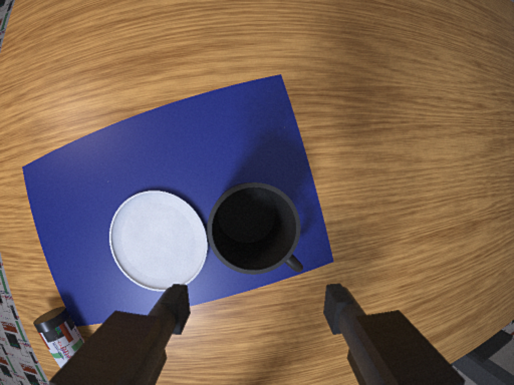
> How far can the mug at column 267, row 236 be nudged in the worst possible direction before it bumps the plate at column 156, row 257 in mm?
16 millimeters.
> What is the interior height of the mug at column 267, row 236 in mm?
107 millimeters.
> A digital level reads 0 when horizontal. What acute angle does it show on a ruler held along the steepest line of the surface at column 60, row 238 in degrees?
0°.
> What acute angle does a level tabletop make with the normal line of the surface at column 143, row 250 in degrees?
90°.
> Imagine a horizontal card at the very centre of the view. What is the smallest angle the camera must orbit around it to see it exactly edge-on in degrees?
84°.
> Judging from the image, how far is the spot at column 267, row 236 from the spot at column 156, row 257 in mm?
153 millimeters.
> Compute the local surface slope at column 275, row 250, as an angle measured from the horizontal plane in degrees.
90°.
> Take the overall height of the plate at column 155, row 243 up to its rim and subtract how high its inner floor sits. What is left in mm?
7 millimeters.
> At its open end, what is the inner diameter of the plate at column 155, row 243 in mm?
133 millimeters.
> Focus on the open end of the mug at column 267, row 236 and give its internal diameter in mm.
76 millimeters.
